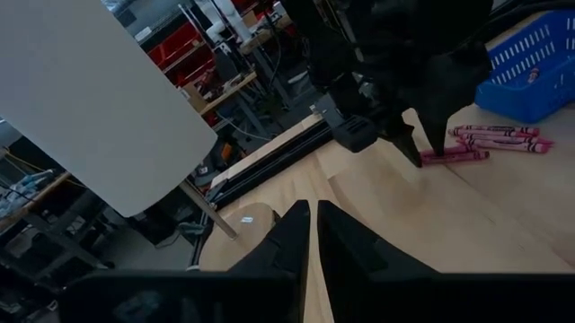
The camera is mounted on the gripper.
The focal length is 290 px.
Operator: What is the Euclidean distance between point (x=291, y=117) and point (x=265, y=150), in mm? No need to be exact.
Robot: Roughly 2232 millimetres.
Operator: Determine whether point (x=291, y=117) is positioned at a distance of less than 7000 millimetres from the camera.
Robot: Yes
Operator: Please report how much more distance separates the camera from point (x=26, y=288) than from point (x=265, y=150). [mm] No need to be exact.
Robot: Something like 2195 millimetres.
